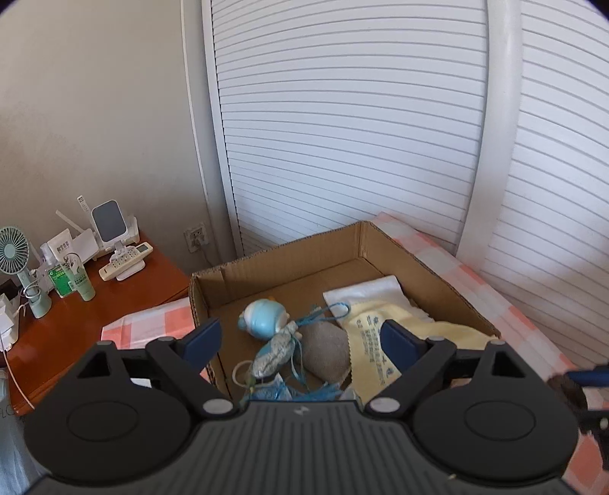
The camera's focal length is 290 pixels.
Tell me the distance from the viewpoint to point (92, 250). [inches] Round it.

21

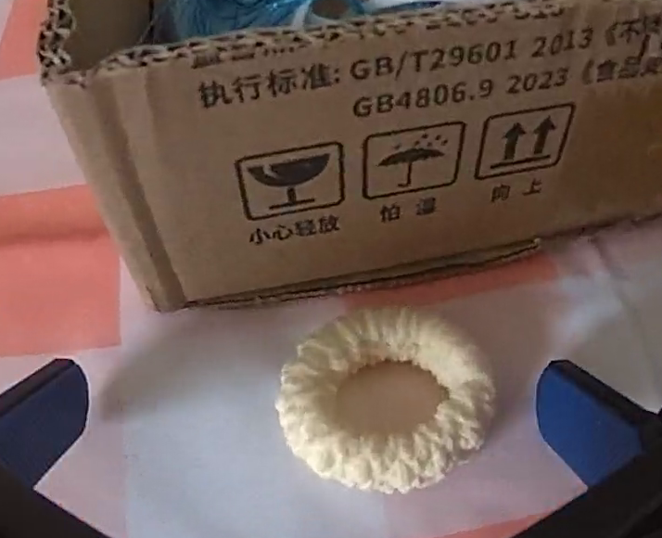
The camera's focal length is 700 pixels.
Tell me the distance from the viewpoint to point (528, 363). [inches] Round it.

6

